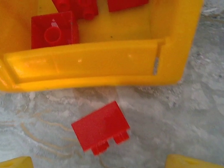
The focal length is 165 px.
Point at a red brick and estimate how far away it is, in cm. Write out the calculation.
Position in the image: (100, 126)
Endpoints: (79, 141), (125, 117)
Span in pixels = √((125 - 79)² + (141 - 117)²) = 52 px
Real span ≈ 3.1 cm
Depth = focal length × real span / span in pixels = 165 × 3.1 / 52 = 9.8 cm
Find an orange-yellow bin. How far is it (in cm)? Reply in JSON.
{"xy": [83, 63], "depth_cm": 9.7}
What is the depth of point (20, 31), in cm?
12.2
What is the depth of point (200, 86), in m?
0.122
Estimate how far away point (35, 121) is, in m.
0.140
